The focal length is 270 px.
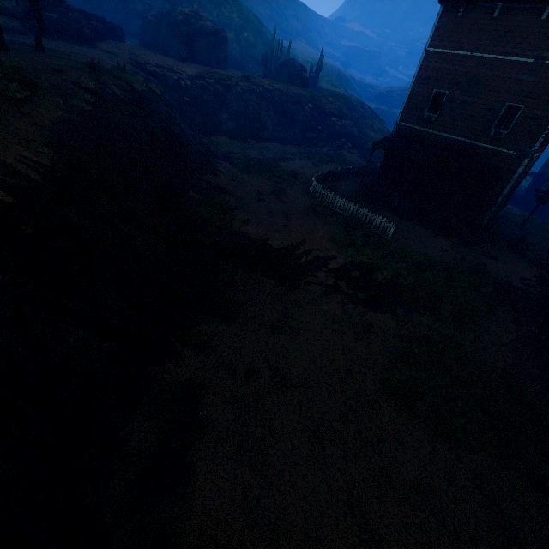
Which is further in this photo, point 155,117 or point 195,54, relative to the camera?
point 195,54

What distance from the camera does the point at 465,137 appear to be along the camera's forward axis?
1675 cm

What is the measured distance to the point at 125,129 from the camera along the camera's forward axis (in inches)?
510

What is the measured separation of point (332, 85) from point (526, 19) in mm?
53243

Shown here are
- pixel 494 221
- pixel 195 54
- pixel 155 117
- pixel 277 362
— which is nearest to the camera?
pixel 277 362

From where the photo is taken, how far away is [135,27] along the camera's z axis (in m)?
45.2

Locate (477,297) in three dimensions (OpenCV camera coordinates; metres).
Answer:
(10.42, 1.17, 14.09)

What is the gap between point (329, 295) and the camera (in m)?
13.2

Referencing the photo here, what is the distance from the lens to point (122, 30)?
31016 mm

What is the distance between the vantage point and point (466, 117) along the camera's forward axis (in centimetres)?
1642

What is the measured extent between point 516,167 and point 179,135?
19.9m

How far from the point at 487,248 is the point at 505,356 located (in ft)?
24.1

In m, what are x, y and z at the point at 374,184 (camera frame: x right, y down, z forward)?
(7.34, -6.58, 20.16)

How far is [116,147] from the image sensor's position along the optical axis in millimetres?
11492

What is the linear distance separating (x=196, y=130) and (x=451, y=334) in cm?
2636

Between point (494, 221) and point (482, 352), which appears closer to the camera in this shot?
point (482, 352)

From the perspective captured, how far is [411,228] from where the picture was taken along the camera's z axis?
17453 millimetres

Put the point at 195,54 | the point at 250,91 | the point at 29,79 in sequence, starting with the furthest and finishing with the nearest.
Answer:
the point at 195,54, the point at 250,91, the point at 29,79

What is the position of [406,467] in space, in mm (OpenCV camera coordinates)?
(3882, 5704, 8094)

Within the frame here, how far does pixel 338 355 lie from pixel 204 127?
2591 cm

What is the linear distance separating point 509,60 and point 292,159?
16.9 m

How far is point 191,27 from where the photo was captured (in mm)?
33844
